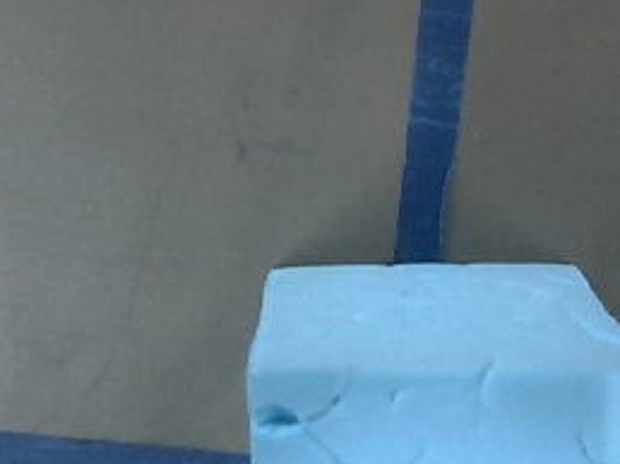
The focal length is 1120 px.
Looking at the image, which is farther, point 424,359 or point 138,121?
point 138,121

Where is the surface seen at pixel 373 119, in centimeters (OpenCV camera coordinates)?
(1.2, -2.1, 21.1)

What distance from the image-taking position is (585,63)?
0.207 m

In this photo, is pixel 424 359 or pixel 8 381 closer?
pixel 424 359

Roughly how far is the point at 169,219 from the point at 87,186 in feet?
0.055

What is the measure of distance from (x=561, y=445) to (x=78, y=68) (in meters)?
0.112

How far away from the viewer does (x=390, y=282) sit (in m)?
0.203

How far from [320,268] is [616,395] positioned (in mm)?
72

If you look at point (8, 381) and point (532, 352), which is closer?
point (532, 352)

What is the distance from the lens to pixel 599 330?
177 millimetres

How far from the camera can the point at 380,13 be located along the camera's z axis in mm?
206

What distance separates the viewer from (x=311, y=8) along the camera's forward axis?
20.6 cm

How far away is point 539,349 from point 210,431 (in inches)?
3.31

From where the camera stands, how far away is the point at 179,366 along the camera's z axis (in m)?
0.226

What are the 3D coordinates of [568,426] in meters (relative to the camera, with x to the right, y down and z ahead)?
(0.038, 0.028, 0.164)

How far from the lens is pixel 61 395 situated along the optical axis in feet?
0.750

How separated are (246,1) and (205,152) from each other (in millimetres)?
30

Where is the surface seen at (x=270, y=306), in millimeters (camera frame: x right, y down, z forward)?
(-7, 13, 192)

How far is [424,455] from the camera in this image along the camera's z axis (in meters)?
0.166

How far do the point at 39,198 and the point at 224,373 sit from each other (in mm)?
50

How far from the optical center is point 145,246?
0.220 m
